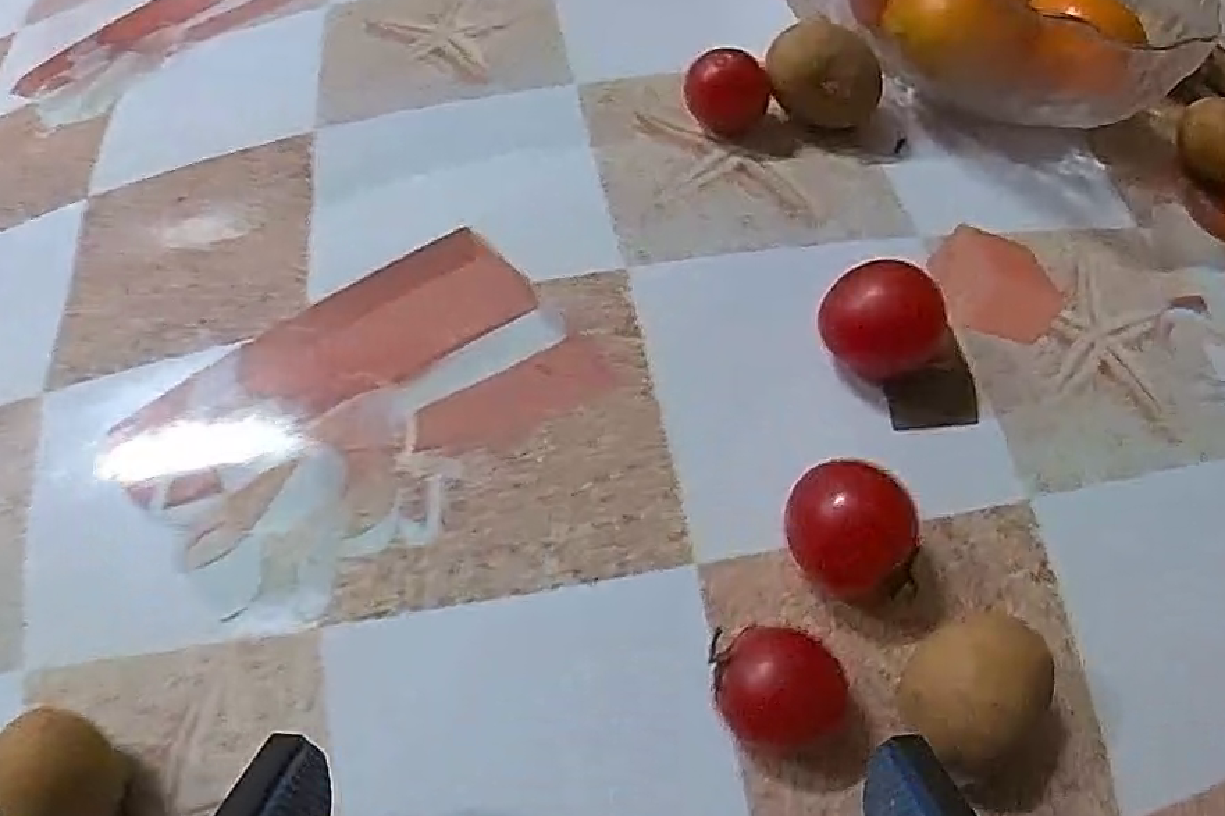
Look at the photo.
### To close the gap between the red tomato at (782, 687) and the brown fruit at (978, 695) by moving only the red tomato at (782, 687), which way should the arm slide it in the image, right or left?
Right.

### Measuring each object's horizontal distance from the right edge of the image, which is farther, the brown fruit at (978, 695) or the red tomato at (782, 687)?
The red tomato.

